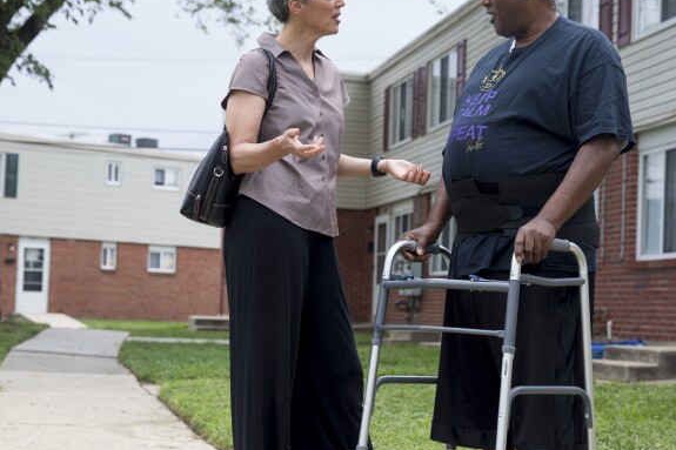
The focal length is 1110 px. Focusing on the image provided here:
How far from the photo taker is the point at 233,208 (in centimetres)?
362

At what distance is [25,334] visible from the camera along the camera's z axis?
15.9 meters

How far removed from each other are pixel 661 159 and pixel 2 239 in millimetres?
26662

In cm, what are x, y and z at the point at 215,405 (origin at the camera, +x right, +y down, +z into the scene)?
(-77, 114, 700)

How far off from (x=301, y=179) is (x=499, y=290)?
846mm

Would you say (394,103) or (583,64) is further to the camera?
(394,103)

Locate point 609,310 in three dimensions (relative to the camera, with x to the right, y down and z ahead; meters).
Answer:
(3.29, 1.04, 13.48)

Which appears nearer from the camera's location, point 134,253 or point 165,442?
point 165,442

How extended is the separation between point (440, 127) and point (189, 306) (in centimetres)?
2002

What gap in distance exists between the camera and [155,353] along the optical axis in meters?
13.0

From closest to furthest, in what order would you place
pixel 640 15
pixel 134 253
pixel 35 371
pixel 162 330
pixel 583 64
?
pixel 583 64 < pixel 35 371 < pixel 640 15 < pixel 162 330 < pixel 134 253

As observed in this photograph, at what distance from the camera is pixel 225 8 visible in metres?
19.6

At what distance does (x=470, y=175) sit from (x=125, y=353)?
10175mm

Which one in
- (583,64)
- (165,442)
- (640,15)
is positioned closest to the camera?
(583,64)

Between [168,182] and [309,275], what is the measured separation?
3589 cm

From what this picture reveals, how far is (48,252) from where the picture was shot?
3601 cm

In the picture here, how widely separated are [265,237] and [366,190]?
21.0 m

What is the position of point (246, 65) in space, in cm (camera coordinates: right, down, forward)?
(-29, -51, 356)

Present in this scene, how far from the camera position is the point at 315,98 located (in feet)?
12.2

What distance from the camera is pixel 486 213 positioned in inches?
132

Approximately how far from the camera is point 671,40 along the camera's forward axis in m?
12.8

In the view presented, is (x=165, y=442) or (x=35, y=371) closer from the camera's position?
(x=165, y=442)

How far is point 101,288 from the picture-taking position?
121 ft
